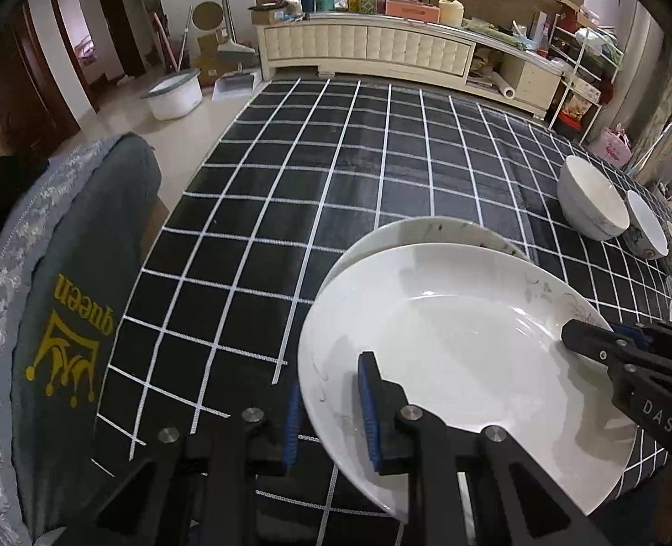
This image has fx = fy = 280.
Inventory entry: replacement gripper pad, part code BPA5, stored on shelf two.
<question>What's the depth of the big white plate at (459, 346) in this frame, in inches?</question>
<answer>5.7</answer>
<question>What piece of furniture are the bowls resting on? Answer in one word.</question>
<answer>Table</answer>
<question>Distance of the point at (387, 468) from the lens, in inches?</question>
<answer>2.5</answer>
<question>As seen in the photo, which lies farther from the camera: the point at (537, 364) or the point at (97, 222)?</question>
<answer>point at (97, 222)</answer>
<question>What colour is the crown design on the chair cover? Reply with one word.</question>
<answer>Yellow</answer>
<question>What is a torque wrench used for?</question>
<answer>Tightening bolts to a set torque</answer>
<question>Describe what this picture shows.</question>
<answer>Black robot grippers are at a table with a dark checked cover, where white plates and bowls sit, with a chair to the left and a cluttered low cabinet behind.</answer>
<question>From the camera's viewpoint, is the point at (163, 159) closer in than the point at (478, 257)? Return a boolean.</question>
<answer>False</answer>
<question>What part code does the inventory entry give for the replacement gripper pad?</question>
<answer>The part code given is BPA5.</answer>
